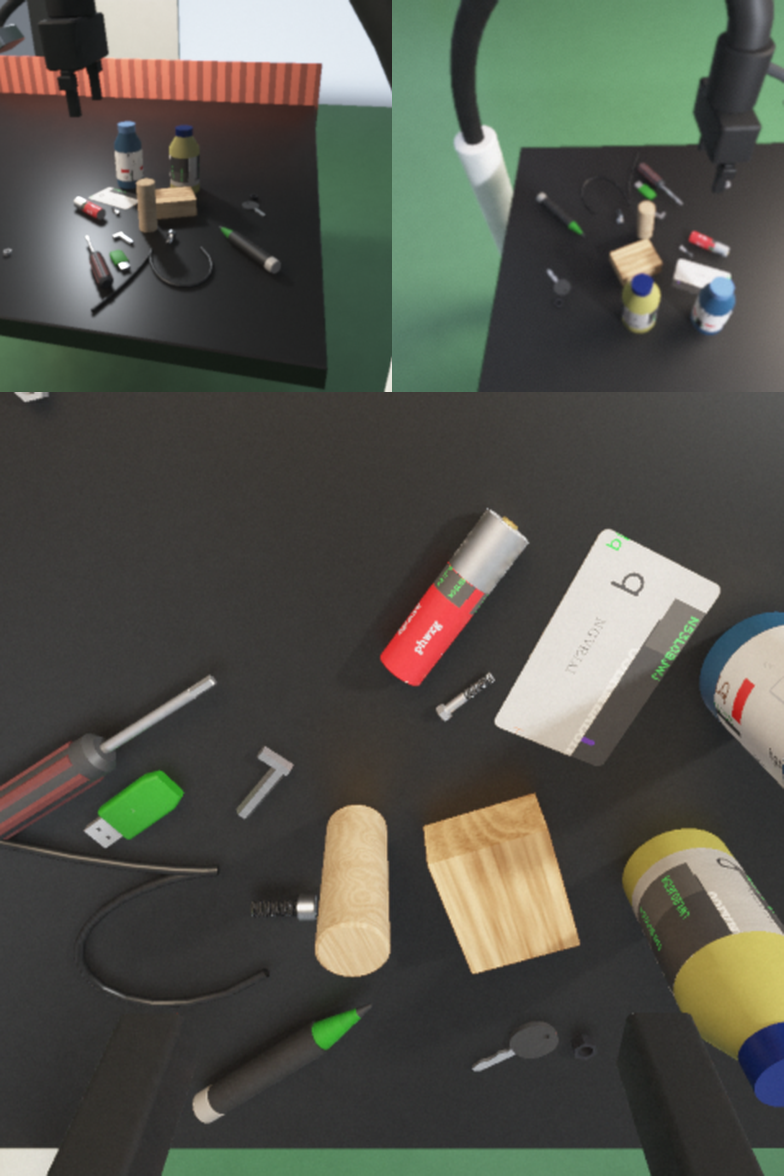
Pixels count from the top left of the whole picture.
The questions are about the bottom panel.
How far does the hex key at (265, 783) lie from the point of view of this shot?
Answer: ~29.3 cm.
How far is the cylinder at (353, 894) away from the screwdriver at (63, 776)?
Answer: ~12.4 cm.
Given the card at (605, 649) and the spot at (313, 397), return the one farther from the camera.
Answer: The card at (605, 649).
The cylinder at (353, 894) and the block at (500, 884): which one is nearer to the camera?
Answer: The cylinder.
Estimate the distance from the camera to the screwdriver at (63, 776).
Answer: ~27.5 cm.
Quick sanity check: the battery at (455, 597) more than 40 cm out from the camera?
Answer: No.
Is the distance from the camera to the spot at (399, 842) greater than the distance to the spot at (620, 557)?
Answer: Yes.
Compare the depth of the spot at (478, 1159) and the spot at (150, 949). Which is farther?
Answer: The spot at (478, 1159).
